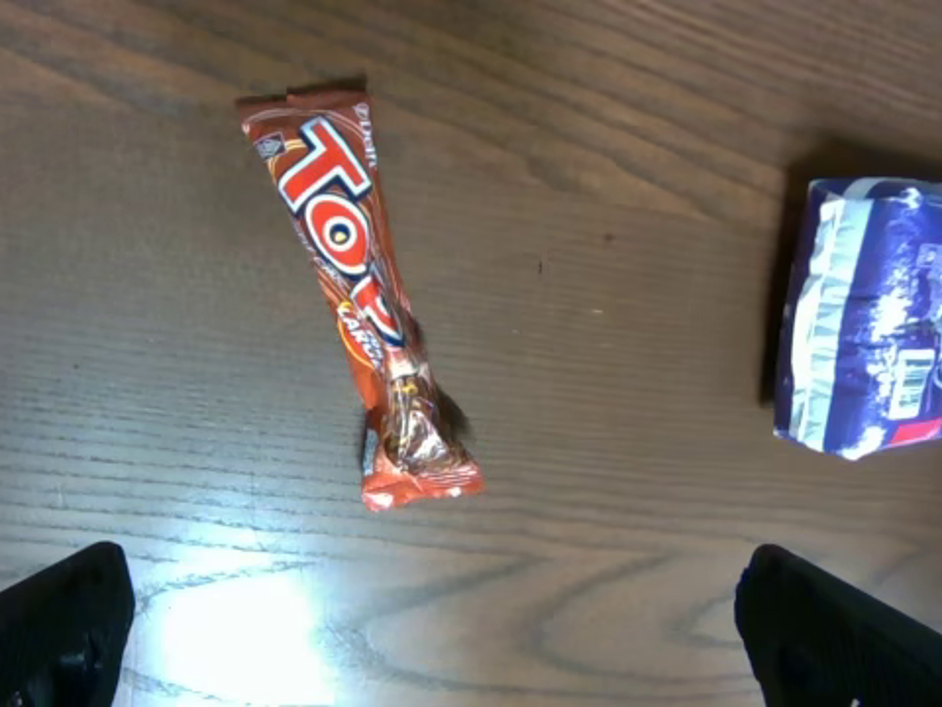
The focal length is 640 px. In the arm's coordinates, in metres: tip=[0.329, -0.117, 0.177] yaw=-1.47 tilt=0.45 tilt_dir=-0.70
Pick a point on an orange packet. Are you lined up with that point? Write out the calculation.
Orange packet: at (307, 128)
Spot straight below the gripper: (287, 370)
Gap right in the image ≈ 0.005 m
Gap up in the image ≈ 0.094 m
Image right, in the arm's axes = (cos(yaw), sin(yaw)) = (cos(-1.47), sin(-1.47)) = (0.101, -0.995)
Image up, in the arm's axes = (-sin(yaw), cos(yaw)) = (0.995, 0.101)
Move = gap right × image right + gap up × image up = 0.005 × (0.101, -0.995) + 0.094 × (0.995, 0.101) = (0.094, 0.005) m
Target = tip + move = (0.329, -0.117) + (0.094, 0.005) = (0.423, -0.112) m
Length of the move = √(0.094² + 0.005²) = 0.094 m
Lined up (within 0.02 m)? 0.094 ≥ 0.02, so no
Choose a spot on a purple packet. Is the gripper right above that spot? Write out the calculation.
Purple packet: at (888, 383)
Spot straight below the gripper: (287, 370)
Gap right in the image ≈ 0.278 m
Gap up in the image ≈ -0.009 m
Image right, in the arm's axes = (cos(yaw), sin(yaw)) = (cos(-1.47), sin(-1.47)) = (0.101, -0.995)
Image up, in the arm's axes = (-sin(yaw), cos(yaw)) = (0.995, 0.101)
Move = gap right × image right + gap up × image up = 0.278 × (0.101, -0.995) + (-0.009) × (0.995, 0.101) = (0.019, -0.278) m
Target = tip + move = (0.329, -0.117) + (0.019, -0.278) = (0.348, -0.395) m
Length of the move = √(0.019² + (-0.278)²) = 0.279 m
Lined up (within 0.02 m)? 0.279 ≥ 0.02, so no
